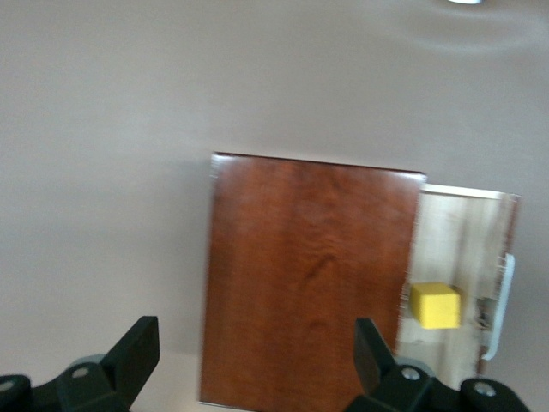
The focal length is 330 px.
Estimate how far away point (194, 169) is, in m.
0.64
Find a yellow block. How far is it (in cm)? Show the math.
Pixel: (435, 304)
Opposite edges: (434, 282), (434, 328)
Span in the image = 328 - 282 = 46 px
True span ~ 6.6 cm
Distance from the camera = focal length * true span / span in the image = 330 * 6.6 / 46 = 47.3 cm
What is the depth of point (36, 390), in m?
0.10
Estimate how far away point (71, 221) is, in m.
0.67
